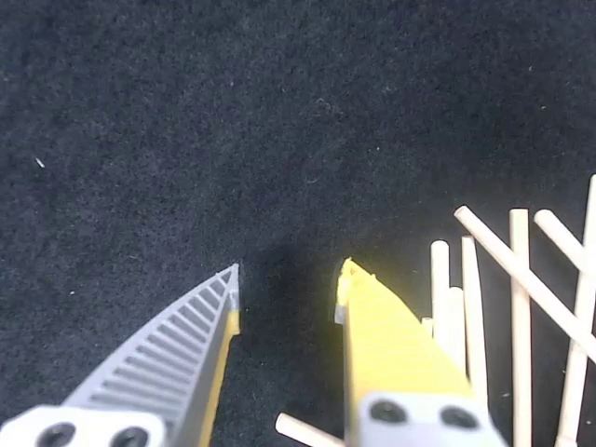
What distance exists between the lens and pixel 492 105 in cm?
14.6

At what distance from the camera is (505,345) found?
0.151 m

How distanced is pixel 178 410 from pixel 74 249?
3.36 inches

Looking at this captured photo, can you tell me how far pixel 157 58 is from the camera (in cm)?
13.8

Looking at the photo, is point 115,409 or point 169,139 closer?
point 115,409

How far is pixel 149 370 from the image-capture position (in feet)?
0.281

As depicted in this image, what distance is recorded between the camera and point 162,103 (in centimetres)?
13.9

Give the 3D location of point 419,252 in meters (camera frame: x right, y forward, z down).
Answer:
(0.046, 0.147, 0.012)

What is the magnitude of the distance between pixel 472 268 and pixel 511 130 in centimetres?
4.9

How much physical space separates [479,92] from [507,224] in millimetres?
47

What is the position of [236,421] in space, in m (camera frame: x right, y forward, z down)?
(-0.018, 0.147, 0.070)

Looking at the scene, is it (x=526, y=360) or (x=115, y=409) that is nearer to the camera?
(x=115, y=409)

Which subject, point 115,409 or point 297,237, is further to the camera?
point 297,237

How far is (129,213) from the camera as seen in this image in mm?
141

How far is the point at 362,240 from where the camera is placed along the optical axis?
0.478ft

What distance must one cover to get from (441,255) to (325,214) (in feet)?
0.140

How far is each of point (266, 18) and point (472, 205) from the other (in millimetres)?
94

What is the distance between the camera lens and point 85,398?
7.8cm

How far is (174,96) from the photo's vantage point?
0.139 metres

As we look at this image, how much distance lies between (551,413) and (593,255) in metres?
0.059

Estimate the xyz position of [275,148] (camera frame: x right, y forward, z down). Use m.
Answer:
(-0.004, 0.142, -0.023)
